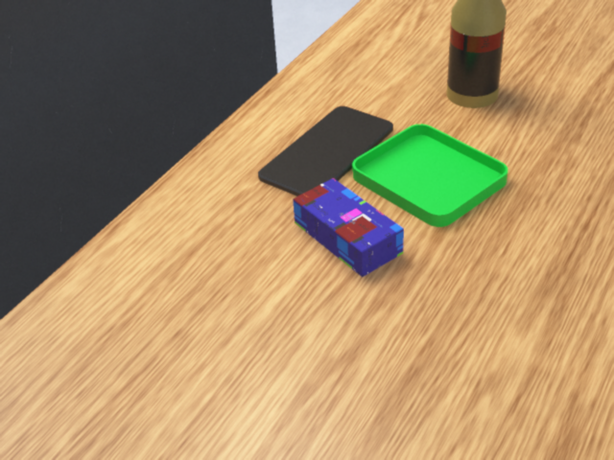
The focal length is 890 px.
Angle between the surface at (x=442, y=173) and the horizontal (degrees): 0
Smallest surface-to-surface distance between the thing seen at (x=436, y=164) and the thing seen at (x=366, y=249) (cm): 3.9
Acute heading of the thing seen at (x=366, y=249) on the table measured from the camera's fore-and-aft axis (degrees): 35
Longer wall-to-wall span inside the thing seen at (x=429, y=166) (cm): 12.1
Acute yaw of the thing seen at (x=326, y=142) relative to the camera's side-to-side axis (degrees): 54
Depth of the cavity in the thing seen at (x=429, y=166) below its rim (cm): 1.3
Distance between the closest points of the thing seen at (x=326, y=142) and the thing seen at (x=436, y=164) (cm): 0.4
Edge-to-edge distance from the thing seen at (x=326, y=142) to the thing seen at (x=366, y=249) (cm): 1.4
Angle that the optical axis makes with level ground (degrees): 40
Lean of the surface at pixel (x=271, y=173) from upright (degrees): 88
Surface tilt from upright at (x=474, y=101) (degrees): 0
